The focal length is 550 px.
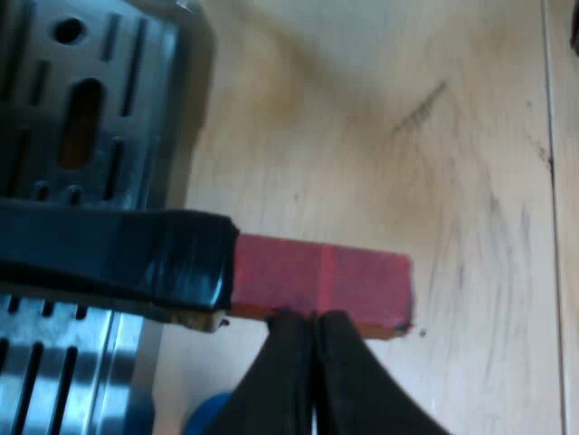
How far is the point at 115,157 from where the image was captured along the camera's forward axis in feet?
0.936

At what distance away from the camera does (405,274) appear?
133 millimetres

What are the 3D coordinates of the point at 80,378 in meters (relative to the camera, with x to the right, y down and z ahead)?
(-0.097, 0.066, 0.248)

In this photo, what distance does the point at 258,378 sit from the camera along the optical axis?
0.256ft

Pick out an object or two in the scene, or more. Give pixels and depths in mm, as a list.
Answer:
- worktop (388, 108): 380 mm
- machine (81, 91): 297 mm

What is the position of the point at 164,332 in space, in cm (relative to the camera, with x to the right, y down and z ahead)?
(-7.5, 5.7, 31.3)

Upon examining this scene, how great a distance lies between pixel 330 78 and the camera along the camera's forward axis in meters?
0.383

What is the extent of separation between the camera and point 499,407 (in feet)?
1.055

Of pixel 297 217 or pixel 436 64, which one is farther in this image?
pixel 436 64

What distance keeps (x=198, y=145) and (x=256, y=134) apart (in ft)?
0.126

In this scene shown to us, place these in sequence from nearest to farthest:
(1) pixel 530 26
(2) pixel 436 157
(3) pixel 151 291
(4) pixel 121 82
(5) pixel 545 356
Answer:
(3) pixel 151 291 < (4) pixel 121 82 < (5) pixel 545 356 < (2) pixel 436 157 < (1) pixel 530 26

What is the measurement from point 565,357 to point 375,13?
0.880 ft

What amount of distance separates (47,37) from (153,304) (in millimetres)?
238

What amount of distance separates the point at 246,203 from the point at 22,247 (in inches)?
8.81

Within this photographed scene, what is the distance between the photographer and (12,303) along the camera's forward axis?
25.6 cm

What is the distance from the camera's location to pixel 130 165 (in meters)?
0.284

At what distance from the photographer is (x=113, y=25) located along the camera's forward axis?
309 mm

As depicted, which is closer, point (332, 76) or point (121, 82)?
point (121, 82)
